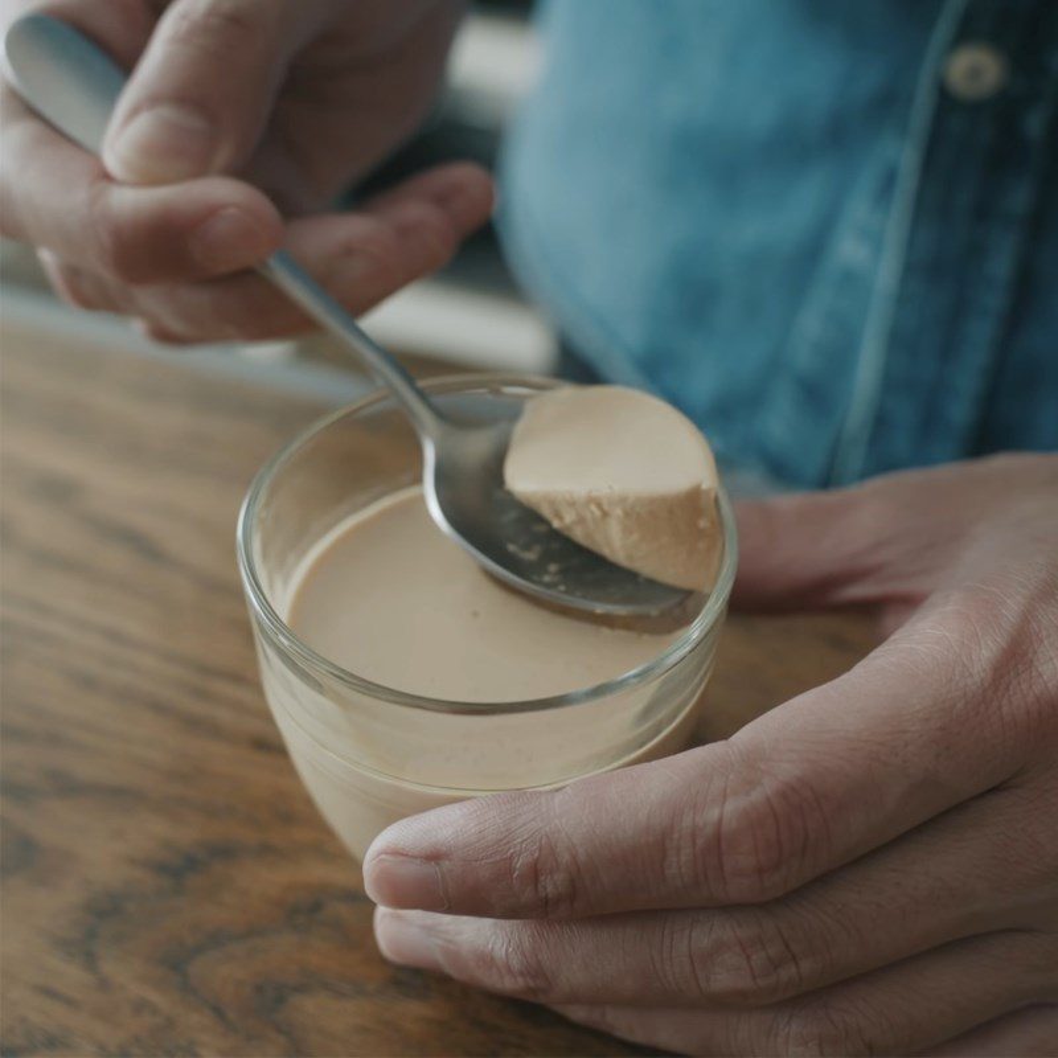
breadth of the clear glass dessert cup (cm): 7.6
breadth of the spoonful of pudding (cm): 3.4
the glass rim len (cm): 7.5
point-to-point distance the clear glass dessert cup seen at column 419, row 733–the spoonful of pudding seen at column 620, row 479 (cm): 5.6
